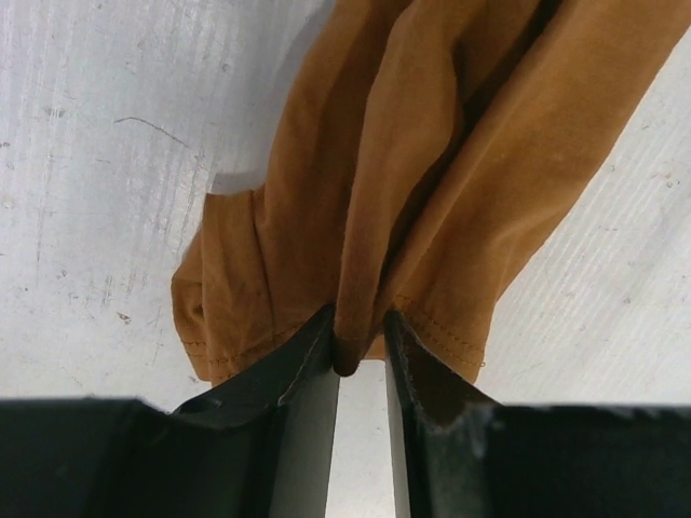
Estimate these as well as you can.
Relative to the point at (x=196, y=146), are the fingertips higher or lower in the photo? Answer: lower
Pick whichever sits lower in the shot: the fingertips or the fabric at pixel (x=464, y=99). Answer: the fingertips
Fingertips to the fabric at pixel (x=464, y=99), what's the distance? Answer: approximately 7.2 cm
